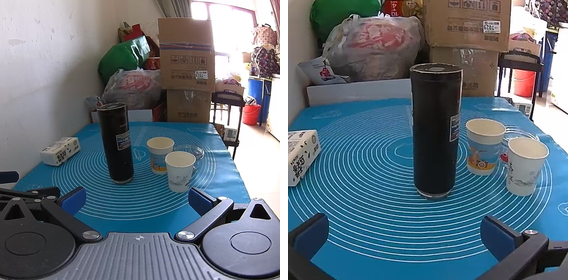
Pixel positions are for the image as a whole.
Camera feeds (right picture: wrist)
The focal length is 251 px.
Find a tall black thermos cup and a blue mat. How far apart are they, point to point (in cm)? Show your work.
Tall black thermos cup: pixel (435, 133), depth ≈ 30.9 cm
Blue mat: pixel (372, 207), depth ≈ 35.7 cm
Difference across the image ≈ 13.3 cm
Depth difference = 35.7 - 30.9 = 4.8 cm
Straight-line distance = √(difference across the image² + depth difference²) = √(13.3² + 4.8²) = 14.1 cm
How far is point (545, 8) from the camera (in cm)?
175.6
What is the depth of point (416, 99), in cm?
30.1
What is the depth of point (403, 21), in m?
0.789
